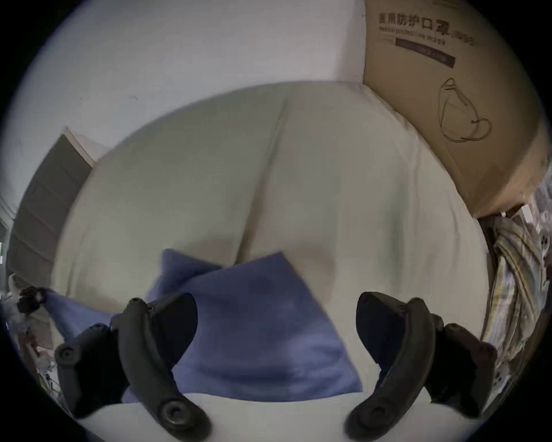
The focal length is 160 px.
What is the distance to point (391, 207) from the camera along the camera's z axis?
0.543ft

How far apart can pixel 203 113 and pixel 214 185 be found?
32.4cm

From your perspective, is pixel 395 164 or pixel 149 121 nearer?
pixel 395 164

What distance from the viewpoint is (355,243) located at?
152 mm

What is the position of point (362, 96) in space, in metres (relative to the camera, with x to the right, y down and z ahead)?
(0.244, -0.349, 0.327)

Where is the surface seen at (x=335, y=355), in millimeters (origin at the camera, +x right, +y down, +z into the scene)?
(53, 118, 105)

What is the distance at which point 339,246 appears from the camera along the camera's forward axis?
0.153 m

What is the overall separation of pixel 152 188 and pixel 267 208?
0.226m

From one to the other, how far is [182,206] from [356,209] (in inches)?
8.85

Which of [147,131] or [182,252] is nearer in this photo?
[182,252]

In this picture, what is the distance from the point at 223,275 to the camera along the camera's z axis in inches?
5.74

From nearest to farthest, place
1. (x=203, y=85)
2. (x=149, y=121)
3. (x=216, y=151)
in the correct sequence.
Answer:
(x=216, y=151) → (x=203, y=85) → (x=149, y=121)

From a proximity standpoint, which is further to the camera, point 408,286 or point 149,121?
point 149,121

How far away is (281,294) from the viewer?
13.7 cm

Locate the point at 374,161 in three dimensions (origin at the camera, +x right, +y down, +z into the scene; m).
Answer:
(0.145, -0.088, 0.202)

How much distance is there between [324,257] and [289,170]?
0.396ft

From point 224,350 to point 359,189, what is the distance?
0.228 meters

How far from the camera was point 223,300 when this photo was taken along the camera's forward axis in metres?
0.136

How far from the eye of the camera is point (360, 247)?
0.490 ft

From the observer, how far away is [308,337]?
117 millimetres

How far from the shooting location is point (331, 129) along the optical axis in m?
0.249

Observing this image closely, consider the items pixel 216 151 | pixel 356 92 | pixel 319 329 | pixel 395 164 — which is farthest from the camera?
pixel 356 92

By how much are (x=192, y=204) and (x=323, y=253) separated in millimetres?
176
